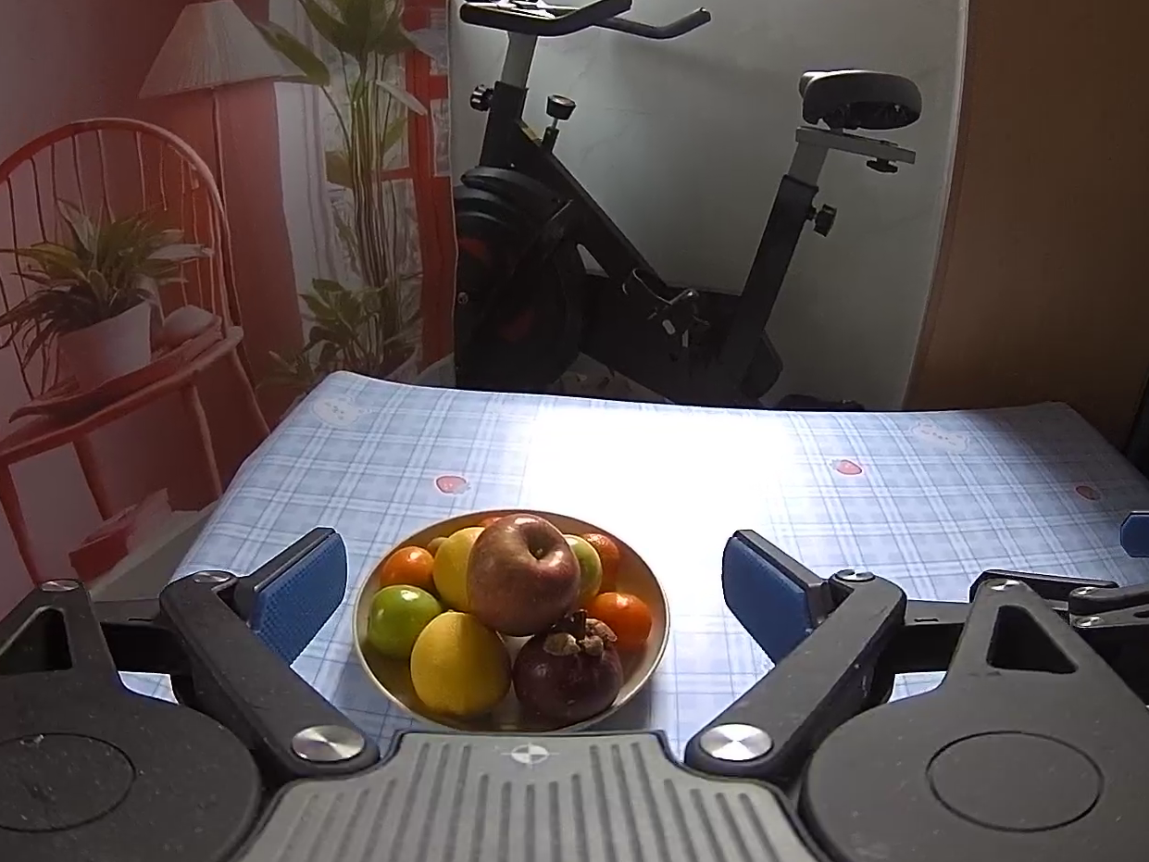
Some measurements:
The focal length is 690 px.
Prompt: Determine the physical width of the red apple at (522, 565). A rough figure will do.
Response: 59 mm

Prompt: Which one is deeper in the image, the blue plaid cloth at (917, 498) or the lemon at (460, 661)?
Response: the blue plaid cloth

